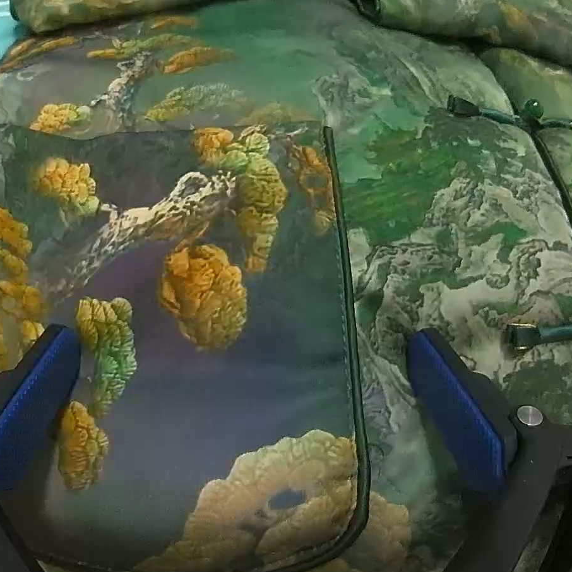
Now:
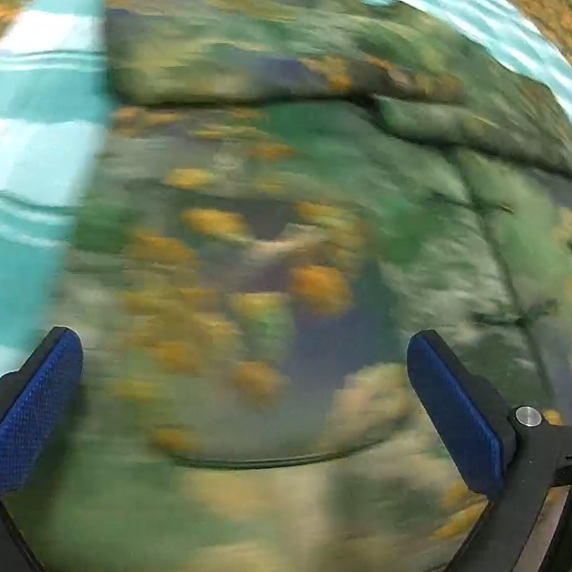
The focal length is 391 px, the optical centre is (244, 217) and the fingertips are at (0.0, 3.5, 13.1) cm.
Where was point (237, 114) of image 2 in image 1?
[155, 23]
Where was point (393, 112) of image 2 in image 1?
out of view
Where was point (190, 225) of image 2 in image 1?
[33, 186]
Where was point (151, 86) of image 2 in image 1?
[43, 9]
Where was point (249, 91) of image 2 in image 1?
out of view
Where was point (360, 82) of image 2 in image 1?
out of view
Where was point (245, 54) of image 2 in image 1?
out of view
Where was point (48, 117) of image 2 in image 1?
out of view
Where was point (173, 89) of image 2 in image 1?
[69, 6]
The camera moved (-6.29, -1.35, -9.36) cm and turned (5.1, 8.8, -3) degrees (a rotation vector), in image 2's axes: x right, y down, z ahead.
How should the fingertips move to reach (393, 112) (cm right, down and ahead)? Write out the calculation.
In image 1: out of view, so can't triangulate
Depth ~ 29.3 cm
Right of the camera ~ 12.1 cm
Down from the camera ~ -8.6 cm
From the fingertips = (right, down, depth) - fingertips = (12.1, -8.6, 29.3) - (0.0, 3.5, 13.1) = (12.1, -12.1, 16.2) cm
Between the fingers? no
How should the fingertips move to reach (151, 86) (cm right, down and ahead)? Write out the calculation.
In image 1: (43, 9)
Lens distortion: too large to triangulate
Depth ~ 26.3 cm
Right of the camera ~ -6.6 cm
Down from the camera ~ -9.4 cm
From the fingertips = (right, down, depth) - fingertips = (-6.6, -9.4, 26.3) - (0.0, 3.5, 13.1) = (-6.6, -12.9, 13.2) cm
Between the fingers? no
